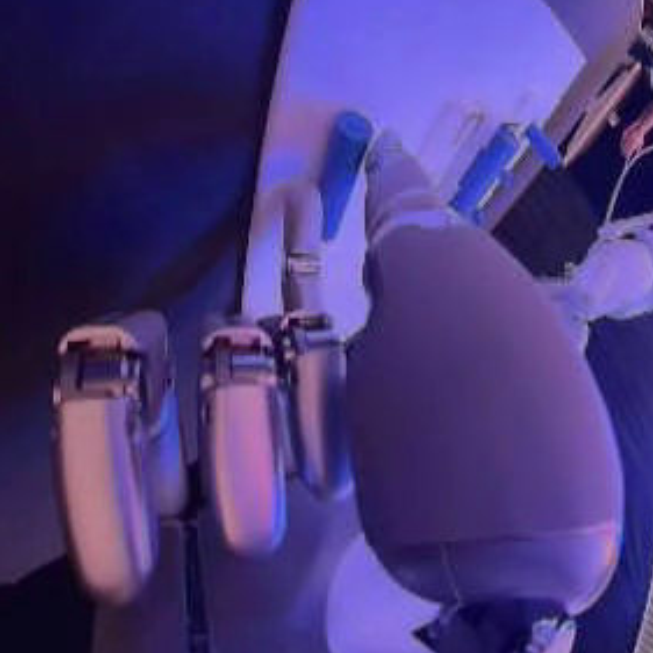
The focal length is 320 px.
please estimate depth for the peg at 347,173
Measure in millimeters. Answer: That's 111 mm.
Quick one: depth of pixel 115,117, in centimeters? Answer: Close to 6.4 cm.
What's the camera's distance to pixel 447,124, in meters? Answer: Roughly 0.153 m from the viewpoint.
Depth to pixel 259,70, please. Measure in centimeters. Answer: Pixel 259,70 sits about 8.1 cm away.
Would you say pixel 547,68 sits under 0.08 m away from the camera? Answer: No.
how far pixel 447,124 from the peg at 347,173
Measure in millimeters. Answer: approx 86 mm
